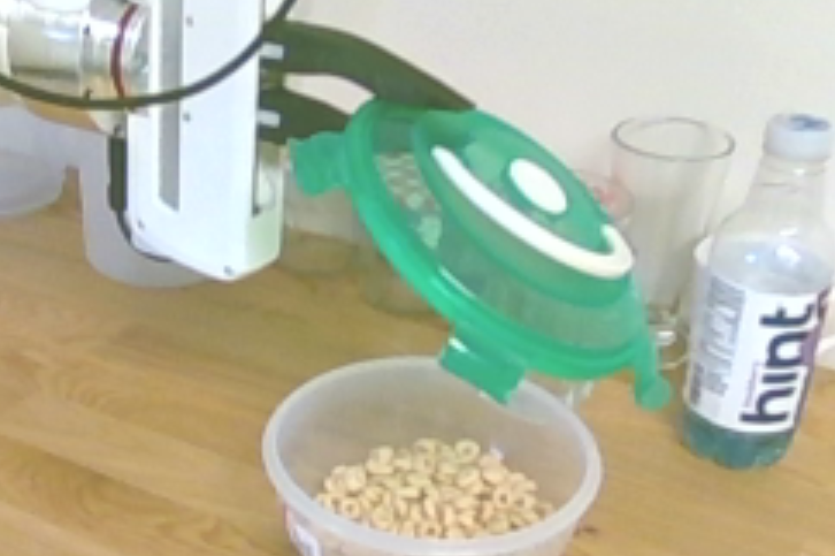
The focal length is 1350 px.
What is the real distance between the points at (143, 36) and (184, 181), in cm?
7.1
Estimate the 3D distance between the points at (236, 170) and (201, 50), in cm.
5.8
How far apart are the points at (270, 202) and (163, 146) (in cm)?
5.9
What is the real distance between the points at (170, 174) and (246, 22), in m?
0.091
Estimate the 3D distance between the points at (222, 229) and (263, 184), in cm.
3.4
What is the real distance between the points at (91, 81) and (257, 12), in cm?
8.9
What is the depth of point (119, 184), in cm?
69.4
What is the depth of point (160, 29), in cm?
63.3
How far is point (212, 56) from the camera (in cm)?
61.9
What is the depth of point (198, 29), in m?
0.618
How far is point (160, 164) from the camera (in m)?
0.661
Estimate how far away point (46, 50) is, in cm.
63.8
